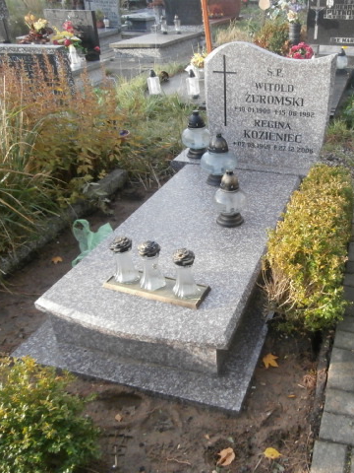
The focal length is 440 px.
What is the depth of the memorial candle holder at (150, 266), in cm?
159.9
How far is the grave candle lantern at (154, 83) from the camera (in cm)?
499.5
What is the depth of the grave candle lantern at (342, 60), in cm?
471.7
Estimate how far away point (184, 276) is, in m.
1.597
